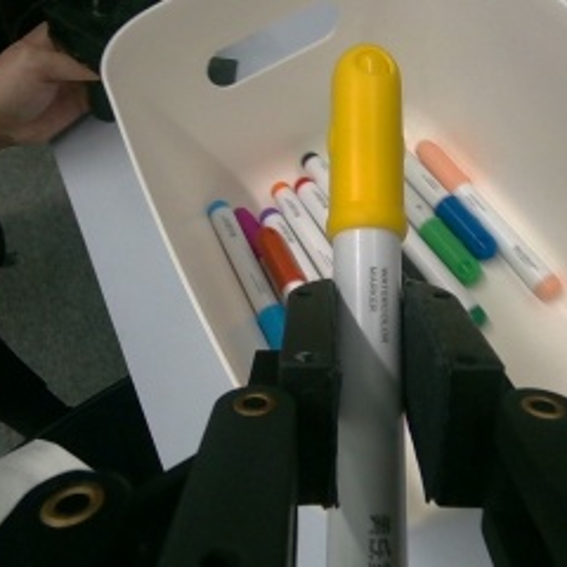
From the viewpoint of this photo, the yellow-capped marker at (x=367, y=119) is 11cm away.
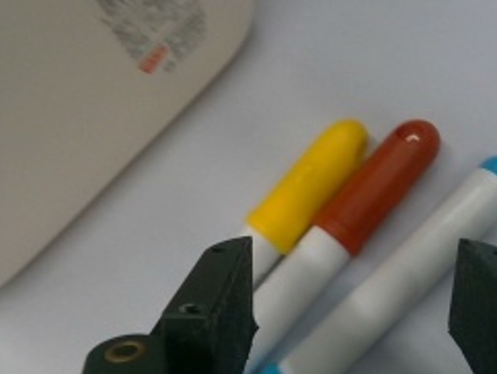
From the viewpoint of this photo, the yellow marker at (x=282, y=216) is 13cm away.
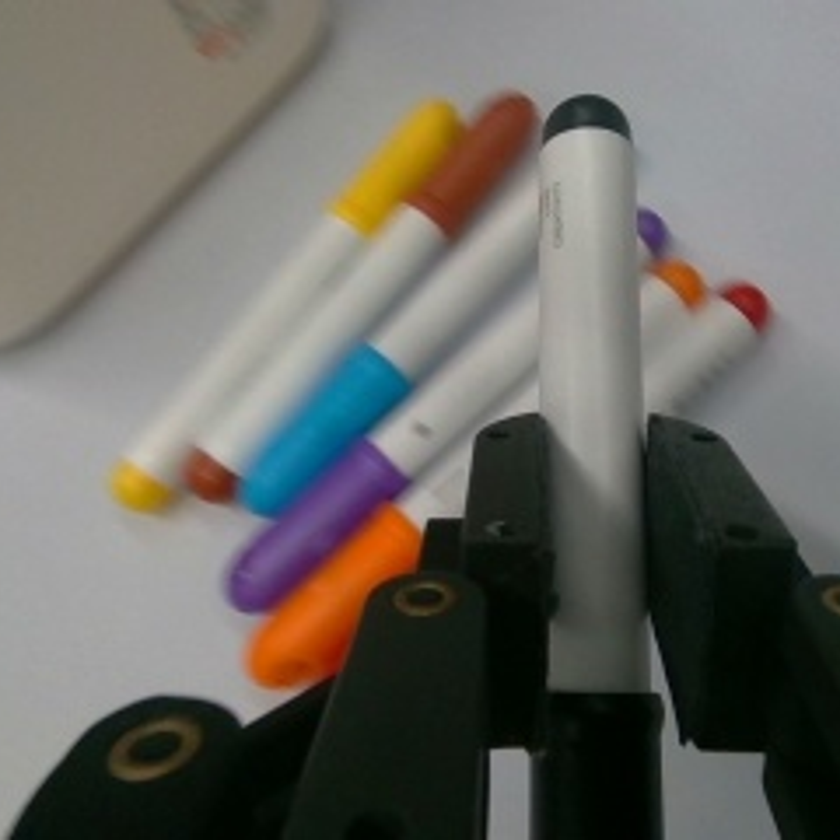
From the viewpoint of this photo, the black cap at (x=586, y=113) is 12cm away.
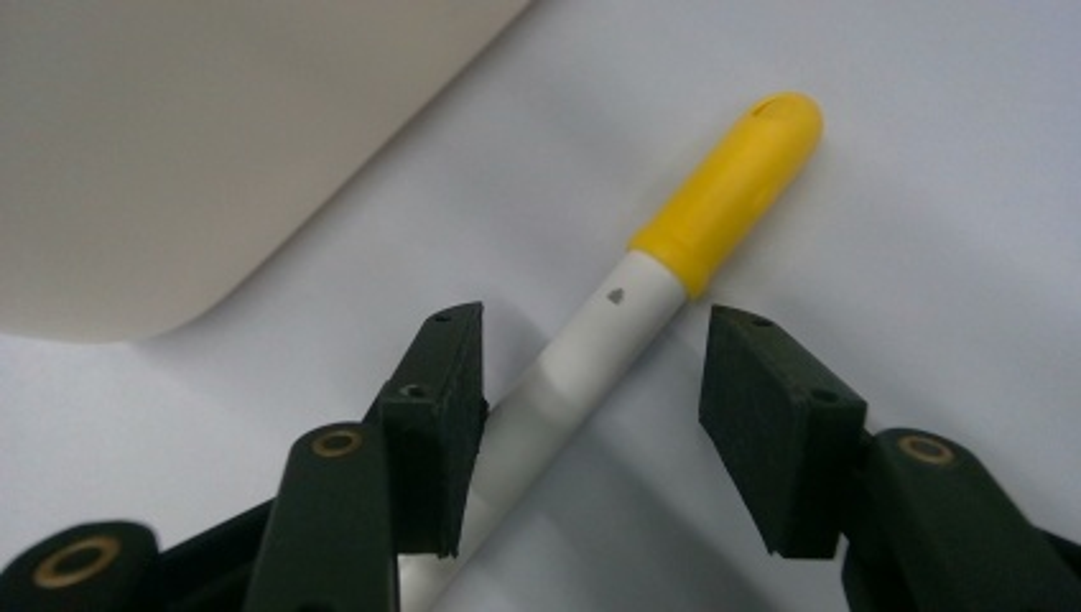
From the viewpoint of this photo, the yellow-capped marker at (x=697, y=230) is 11cm away.
